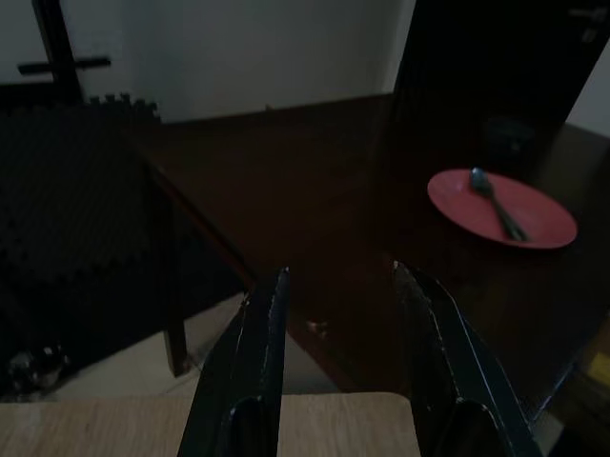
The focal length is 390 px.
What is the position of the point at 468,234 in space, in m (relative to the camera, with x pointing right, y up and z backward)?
(0.214, -0.011, -0.519)

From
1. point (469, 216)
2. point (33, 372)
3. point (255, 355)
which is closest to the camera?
point (255, 355)

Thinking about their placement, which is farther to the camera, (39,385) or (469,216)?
(39,385)

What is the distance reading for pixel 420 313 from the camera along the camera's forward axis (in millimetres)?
87

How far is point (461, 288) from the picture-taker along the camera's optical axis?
434 millimetres

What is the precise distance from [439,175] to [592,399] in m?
0.752

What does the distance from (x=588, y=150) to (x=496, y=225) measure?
1.652ft

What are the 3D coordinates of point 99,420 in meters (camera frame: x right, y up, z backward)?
(-0.135, -0.126, -0.251)

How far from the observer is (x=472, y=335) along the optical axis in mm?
77

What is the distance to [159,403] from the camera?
27.1 cm

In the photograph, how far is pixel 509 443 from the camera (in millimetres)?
61

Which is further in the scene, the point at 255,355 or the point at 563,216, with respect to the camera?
the point at 563,216

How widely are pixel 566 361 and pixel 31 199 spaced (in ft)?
4.033

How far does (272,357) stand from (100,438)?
231 mm

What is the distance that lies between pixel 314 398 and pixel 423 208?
34.5cm

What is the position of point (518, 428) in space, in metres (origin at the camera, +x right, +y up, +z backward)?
(0.033, -0.031, -0.060)

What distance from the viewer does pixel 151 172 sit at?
66.4 cm

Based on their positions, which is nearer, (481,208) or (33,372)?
(481,208)

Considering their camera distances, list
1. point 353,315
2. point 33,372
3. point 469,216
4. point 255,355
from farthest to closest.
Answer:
point 33,372 → point 469,216 → point 353,315 → point 255,355

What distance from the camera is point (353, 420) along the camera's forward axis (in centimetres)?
28.0

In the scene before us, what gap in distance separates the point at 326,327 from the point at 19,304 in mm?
873

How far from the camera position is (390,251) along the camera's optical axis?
471 mm

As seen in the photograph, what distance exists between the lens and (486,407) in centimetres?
6.3
